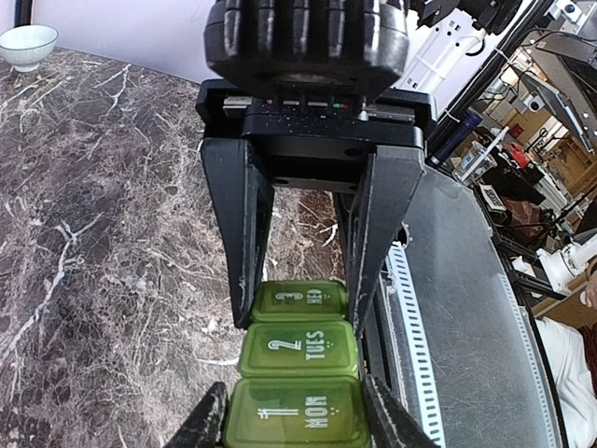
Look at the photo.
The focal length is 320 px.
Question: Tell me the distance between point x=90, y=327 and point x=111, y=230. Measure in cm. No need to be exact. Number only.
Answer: 11

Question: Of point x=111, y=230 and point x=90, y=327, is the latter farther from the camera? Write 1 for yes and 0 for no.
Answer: 0

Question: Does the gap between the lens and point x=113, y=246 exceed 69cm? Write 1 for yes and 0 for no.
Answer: 0

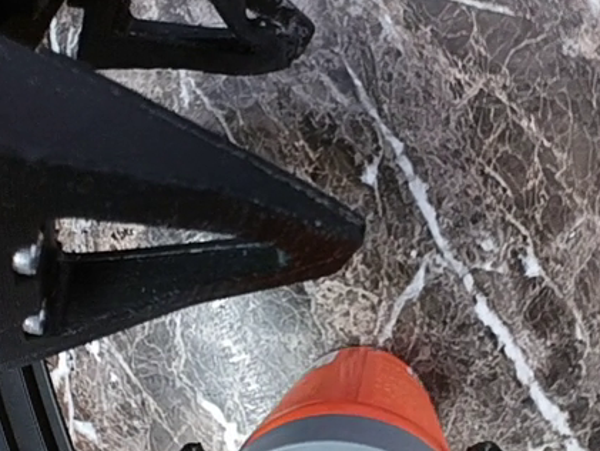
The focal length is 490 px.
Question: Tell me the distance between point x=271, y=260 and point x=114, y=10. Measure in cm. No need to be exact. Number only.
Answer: 9

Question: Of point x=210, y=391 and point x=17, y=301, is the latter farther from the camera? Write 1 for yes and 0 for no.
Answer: 0

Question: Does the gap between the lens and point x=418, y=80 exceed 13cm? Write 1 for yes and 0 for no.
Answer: 1

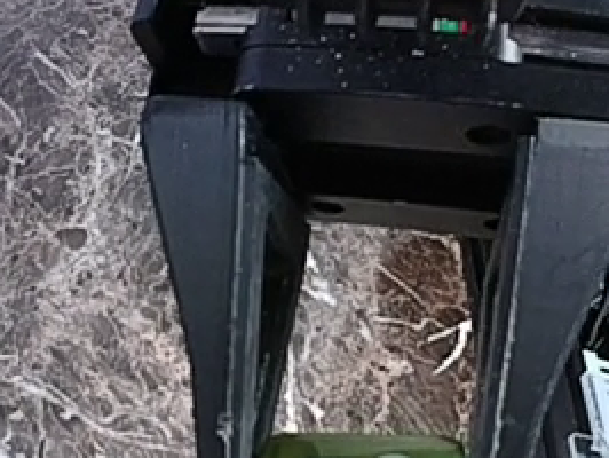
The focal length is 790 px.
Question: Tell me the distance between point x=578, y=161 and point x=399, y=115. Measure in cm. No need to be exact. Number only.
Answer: 3

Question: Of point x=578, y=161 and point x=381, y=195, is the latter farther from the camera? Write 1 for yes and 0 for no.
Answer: 1

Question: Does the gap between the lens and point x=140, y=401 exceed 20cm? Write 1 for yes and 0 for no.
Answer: 1

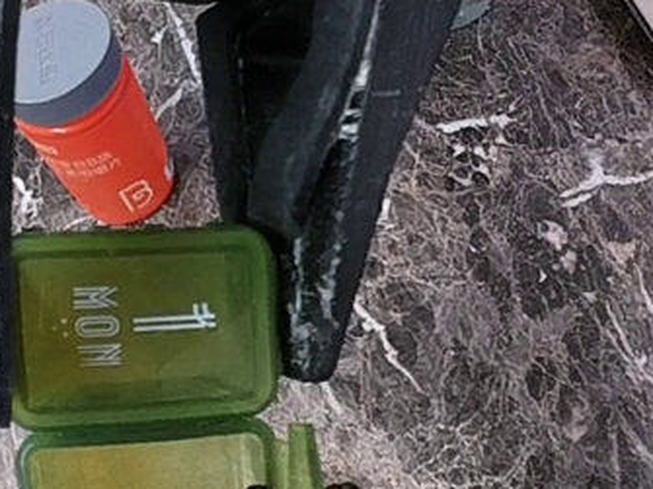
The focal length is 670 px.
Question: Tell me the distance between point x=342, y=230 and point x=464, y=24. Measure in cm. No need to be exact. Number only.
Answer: 30

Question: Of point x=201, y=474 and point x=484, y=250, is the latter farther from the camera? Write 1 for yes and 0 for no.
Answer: 1

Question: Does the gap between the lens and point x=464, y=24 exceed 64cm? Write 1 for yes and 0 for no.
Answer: 0

